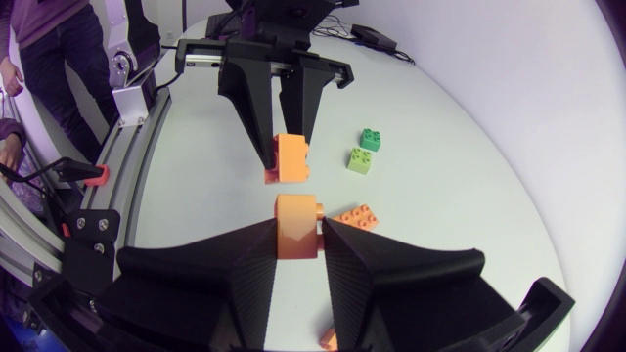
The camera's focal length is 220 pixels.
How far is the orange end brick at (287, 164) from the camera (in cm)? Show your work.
Physical size ≈ 3.0 cm
Opposite edges: (287, 134), (287, 181)
Size in pixels = 181 - 134 = 47 px
Depth = focal length × physical size / size in pixels = 220 × 3.0 / 47 = 14.0 cm
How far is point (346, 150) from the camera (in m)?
0.360
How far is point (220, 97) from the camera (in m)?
0.409
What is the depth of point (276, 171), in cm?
14.9
